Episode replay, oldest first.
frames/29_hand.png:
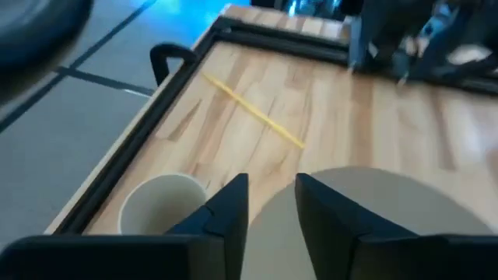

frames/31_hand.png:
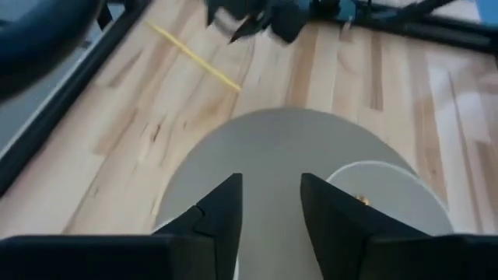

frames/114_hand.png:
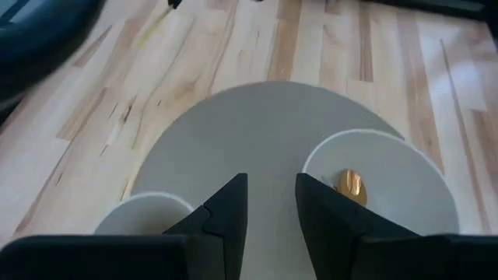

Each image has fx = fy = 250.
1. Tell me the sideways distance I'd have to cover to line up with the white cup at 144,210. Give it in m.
left by 0.091
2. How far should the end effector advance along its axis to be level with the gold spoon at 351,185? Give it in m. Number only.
0.155
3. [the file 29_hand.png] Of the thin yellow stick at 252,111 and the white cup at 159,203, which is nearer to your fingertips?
white cup
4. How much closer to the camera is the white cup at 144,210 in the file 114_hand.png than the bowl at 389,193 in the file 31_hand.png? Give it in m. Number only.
0.112
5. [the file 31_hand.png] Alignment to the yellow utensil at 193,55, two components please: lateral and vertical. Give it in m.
left by 0.118 / up by 0.048
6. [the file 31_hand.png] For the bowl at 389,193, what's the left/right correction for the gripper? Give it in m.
right by 0.157
